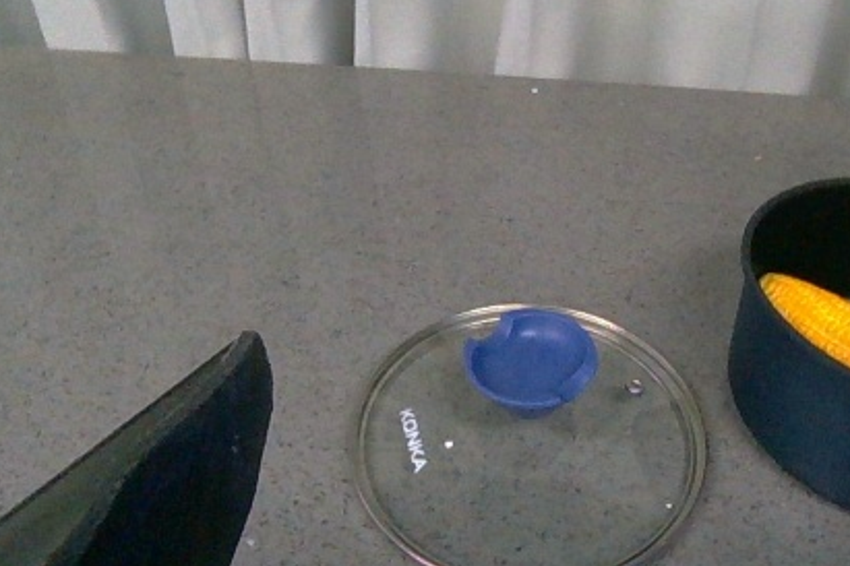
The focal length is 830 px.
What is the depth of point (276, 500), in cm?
36.4
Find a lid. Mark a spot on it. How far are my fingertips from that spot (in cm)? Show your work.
Where the fingertips would meet: at (589, 367), depth ≈ 10.2 cm
Lid: at (503, 496), depth ≈ 36.9 cm
Ahead = object depth − fingertip depth = 36.9 − 10.2 = 26.7 cm
Right of the fingertips ≈ -1.5 cm
Down from the fingertips ≈ 11.4 cm
Distance = √(ahead² + right² + down²) = √(26.7² + (-1.5)² + 11.4²) = 29.1 cm
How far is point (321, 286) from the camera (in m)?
0.49
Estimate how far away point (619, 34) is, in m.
0.74
